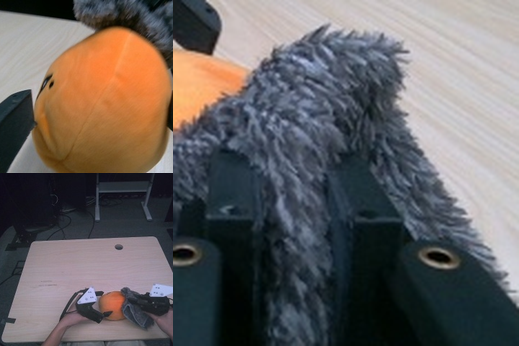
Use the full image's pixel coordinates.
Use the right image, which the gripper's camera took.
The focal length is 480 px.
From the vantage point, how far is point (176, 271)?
0.201 feet

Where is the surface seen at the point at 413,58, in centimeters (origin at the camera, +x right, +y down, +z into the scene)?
(4.6, -8.2, 36.0)

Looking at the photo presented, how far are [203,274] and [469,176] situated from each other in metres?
0.240

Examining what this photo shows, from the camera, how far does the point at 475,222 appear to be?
0.264 metres

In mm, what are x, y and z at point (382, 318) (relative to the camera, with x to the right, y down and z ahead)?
(5, 22, 77)

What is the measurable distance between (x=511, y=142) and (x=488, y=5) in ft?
0.547

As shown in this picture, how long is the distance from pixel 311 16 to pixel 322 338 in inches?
13.63

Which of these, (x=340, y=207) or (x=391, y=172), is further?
(x=391, y=172)

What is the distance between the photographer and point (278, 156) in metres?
0.087

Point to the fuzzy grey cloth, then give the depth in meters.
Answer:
(298, 142), 0.088 meters

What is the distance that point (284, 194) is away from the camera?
0.084 metres

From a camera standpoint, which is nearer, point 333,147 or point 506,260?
point 333,147

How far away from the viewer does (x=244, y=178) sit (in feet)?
0.266

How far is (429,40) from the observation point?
377mm

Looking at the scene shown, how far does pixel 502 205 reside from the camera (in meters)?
0.275

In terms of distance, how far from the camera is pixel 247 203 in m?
0.074

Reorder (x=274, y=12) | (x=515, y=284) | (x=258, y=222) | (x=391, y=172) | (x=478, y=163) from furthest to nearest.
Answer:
(x=274, y=12) → (x=478, y=163) → (x=515, y=284) → (x=391, y=172) → (x=258, y=222)
